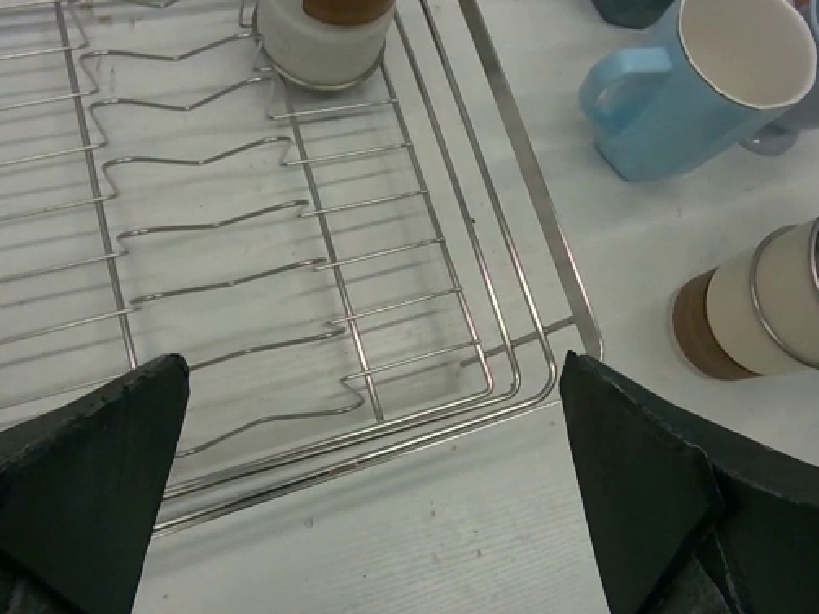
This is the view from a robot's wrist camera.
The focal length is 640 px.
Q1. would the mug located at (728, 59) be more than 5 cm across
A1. yes

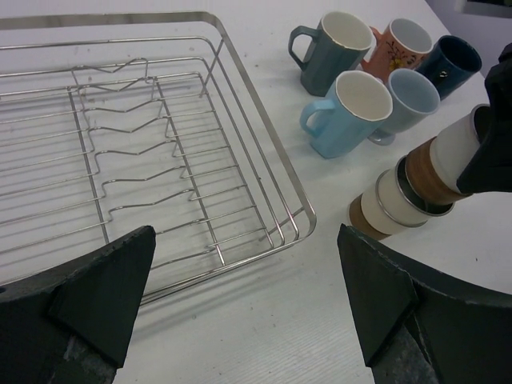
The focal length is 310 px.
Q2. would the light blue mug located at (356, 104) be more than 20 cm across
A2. no

